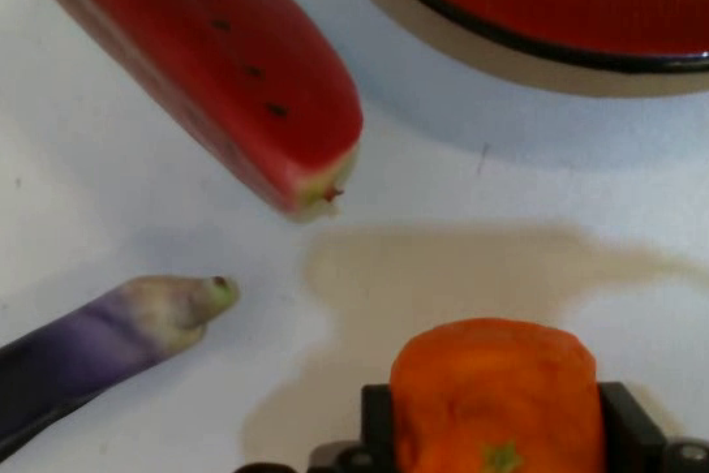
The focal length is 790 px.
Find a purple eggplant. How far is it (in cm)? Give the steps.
Pixel: (56, 366)
Opposite edges: (43, 326), (89, 400)
Span in pixels = sqrt((89 - 43)**2 + (400 - 326)**2) = 87 px
Physical span ~ 3.0 cm
Distance = focal length * physical span / span in pixels = 790 * 3.0 / 87 = 27.2 cm
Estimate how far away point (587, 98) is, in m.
0.257
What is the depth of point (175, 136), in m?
0.287
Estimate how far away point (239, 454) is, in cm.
29.1
